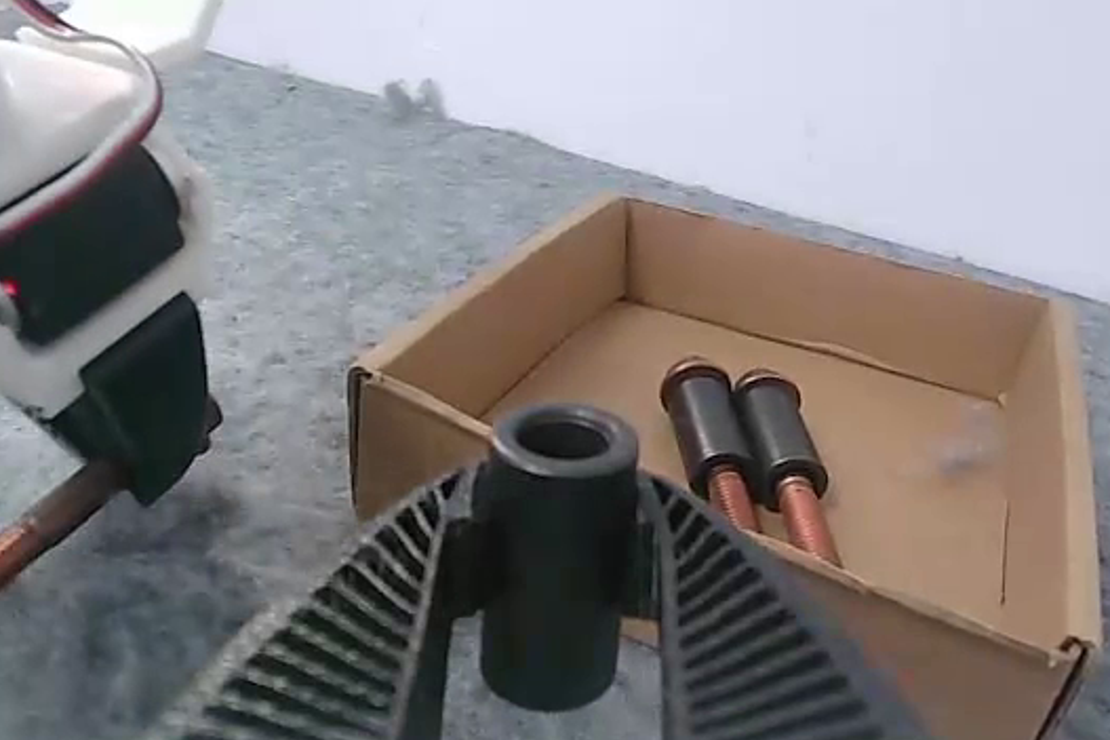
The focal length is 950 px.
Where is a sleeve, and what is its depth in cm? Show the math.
Pixel: (557, 551)
Opposite edges: (562, 403), (562, 709)
Apparent size = 709 - 403 = 306 px
Physical size ~ 3.9 cm
Depth = focal length * physical size / apparent size = 950 * 3.9 / 306 = 12.1 cm
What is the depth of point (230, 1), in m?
0.583
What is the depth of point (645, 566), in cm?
11.6
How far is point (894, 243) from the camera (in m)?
0.440
